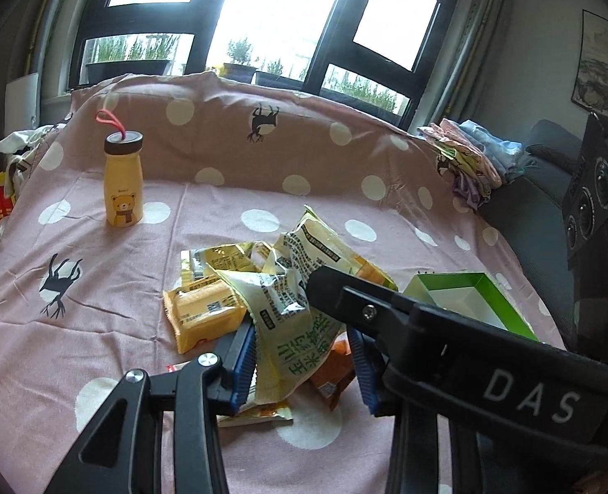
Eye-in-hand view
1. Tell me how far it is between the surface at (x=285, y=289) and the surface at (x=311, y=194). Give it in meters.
0.493
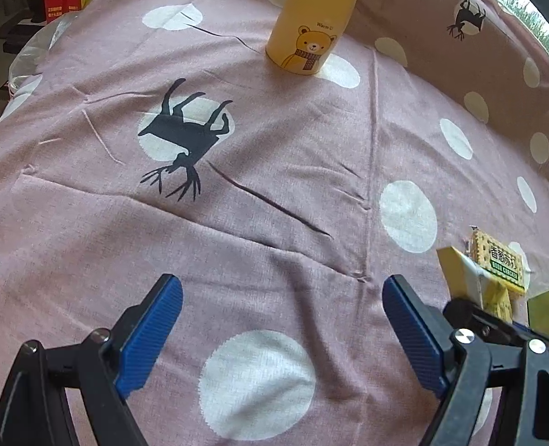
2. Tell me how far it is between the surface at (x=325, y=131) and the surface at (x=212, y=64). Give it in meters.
0.119
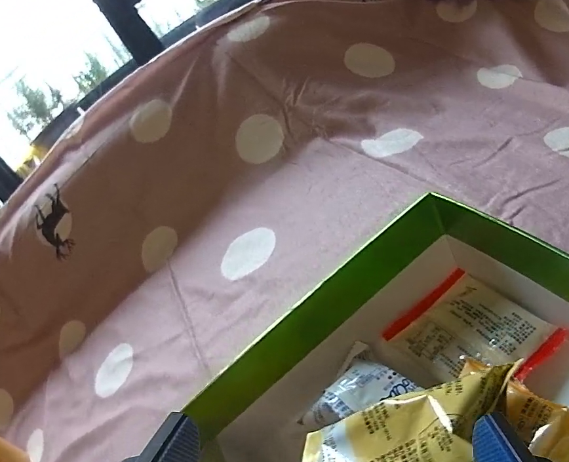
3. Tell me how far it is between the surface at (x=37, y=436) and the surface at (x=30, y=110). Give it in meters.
1.040
